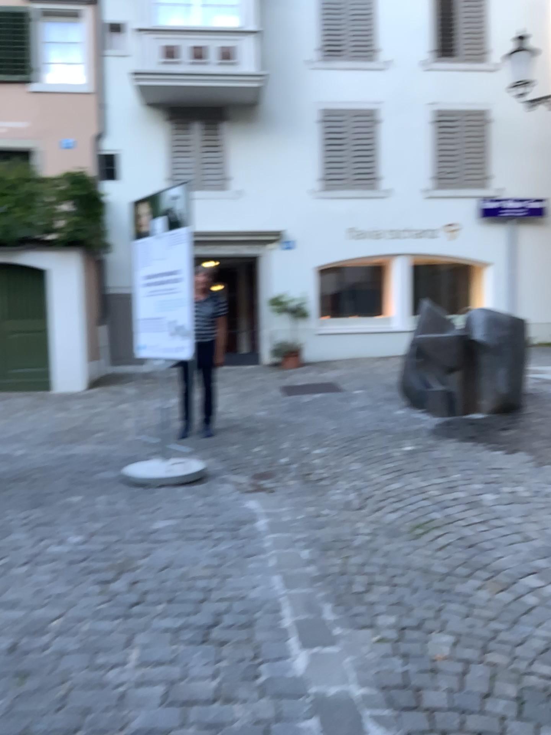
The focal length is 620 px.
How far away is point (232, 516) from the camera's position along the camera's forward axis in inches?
156

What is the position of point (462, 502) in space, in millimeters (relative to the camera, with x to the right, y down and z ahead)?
(1209, 920, 3986)

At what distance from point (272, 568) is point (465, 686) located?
4.04 feet

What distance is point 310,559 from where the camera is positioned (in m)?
3.26

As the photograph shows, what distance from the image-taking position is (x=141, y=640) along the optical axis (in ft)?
8.12

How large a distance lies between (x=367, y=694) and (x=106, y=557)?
1732 millimetres

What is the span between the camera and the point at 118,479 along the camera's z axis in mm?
4855

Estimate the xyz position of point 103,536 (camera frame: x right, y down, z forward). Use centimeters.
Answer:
(-100, 104, 363)

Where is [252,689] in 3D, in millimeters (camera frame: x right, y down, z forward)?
(-75, 1141, 2143)

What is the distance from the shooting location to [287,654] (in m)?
2.36

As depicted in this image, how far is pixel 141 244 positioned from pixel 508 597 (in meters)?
3.60

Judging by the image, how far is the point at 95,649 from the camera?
242 centimetres

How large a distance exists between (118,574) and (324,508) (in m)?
1.48

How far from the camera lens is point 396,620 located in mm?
2596

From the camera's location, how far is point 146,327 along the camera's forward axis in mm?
4918

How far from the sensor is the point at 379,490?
4.35m
